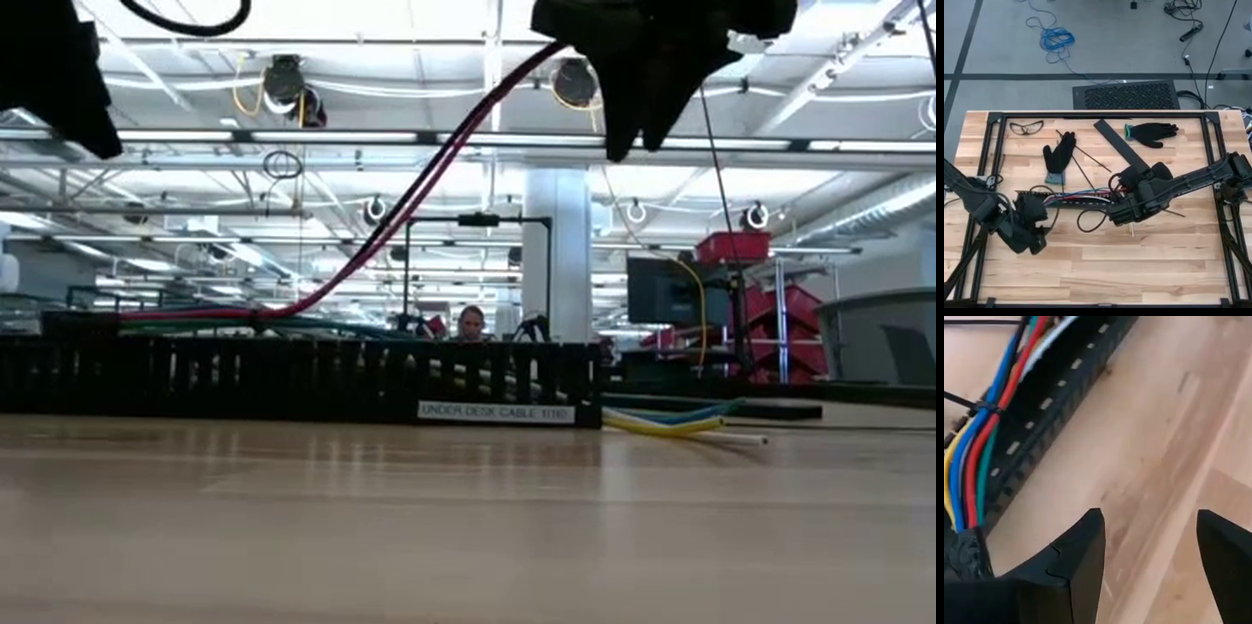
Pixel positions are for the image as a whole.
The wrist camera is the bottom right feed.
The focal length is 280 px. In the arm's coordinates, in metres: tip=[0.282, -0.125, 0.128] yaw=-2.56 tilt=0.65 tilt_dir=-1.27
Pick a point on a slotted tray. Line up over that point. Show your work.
Slotted tray: pixel (1051, 407)
Where the gripper would land: (1108, 539)
Offset right in the picture: about -0.053 m
Offset up in the picture: about 0.104 m
Picture right, in the arm's axes = (cos(yaw), sin(yaw)) = (cos(-2.56), sin(-2.56)) = (-0.836, -0.549)
Picture up, in the arm's axes = (-sin(yaw), cos(yaw)) = (0.549, -0.836)
Move = offset right * picture right + offset up * picture up = -0.053 * (-0.836, -0.549) + 0.104 * (0.549, -0.836) = (0.101, -0.058) m
New position = tip + move = (0.282, -0.125) + (0.101, -0.058) = (0.383, -0.183) m
Distance to move = sqrt(0.101^2 + (-0.058)^2) = 0.116 m
Lined up already (within 0.02 m)? 0.116 >= 0.02, so no
